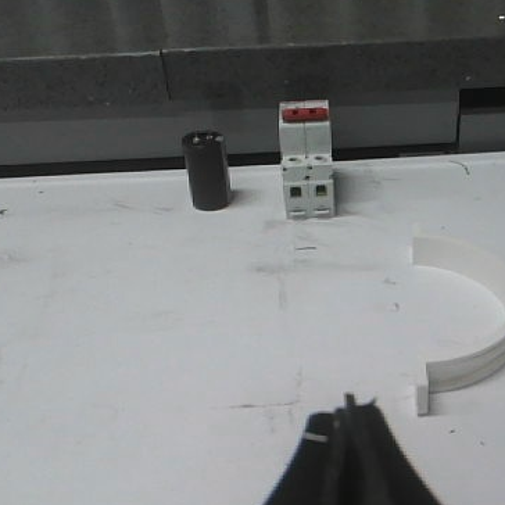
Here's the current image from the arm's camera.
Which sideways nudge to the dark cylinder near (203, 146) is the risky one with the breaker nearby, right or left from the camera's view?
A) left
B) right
B
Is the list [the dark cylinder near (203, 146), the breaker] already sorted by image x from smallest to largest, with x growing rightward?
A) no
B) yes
B
